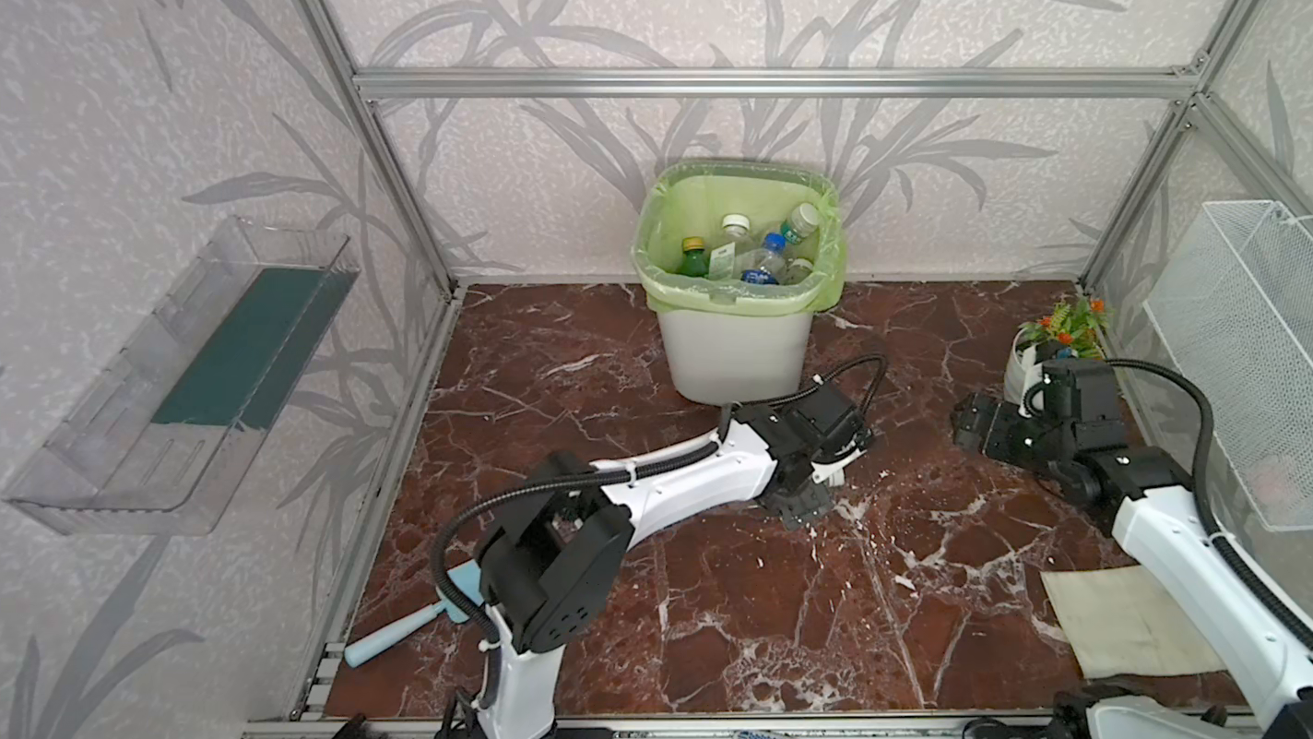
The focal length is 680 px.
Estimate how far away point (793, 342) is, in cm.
94.3
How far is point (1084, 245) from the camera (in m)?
1.231
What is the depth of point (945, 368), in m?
1.117
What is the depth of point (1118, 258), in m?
1.208
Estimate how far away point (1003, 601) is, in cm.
87.1
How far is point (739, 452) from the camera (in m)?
0.609
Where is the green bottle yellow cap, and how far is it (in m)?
(696, 263), 1.032 m
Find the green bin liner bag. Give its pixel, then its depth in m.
(680, 200), 0.968 m
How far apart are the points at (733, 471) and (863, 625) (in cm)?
38.8
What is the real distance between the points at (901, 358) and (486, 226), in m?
0.756
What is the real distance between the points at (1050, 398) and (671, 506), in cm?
38.5
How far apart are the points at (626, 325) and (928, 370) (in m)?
0.517
